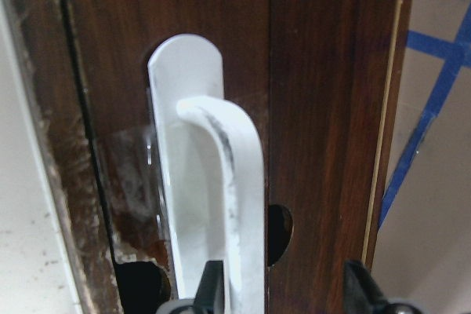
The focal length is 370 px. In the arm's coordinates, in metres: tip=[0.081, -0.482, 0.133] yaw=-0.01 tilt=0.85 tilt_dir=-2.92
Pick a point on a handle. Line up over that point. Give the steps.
Handle: pixel (202, 229)
Spot straight below the gripper: (283, 276)
Offset right in the image ≈ -0.023 m
Offset up in the image ≈ 0.022 m
Image right, in the arm's axes = (cos(yaw), sin(yaw)) = (cos(-0.01), sin(-0.01)) = (1.000, -0.010)
Image up, in the arm's axes = (-sin(yaw), cos(yaw)) = (0.010, 1.000)
Move = offset right · image right + offset up · image up = -0.023 · (1.000, -0.010) + 0.022 · (0.010, 1.000) = (-0.023, 0.022) m
Goal = tip + move = (0.081, -0.482) + (-0.023, 0.022) = (0.058, -0.460) m
Length of the move = √((-0.023)² + 0.022²) = 0.032 m
Lined up before moving (within 0.02 m)? 0.032 ≥ 0.02, so no
